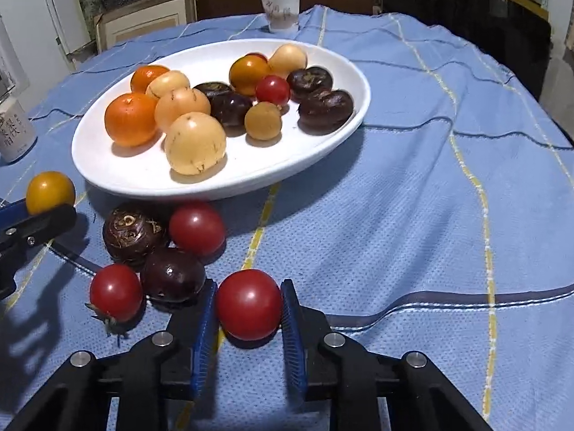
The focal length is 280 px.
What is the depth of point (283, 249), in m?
0.148
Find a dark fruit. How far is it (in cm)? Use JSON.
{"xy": [173, 274], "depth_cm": 12.2}
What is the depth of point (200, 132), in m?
0.159
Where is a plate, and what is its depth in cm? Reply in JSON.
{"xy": [105, 164], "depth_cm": 19.5}
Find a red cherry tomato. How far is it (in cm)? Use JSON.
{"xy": [248, 303], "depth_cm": 10.8}
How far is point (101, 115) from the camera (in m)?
0.228
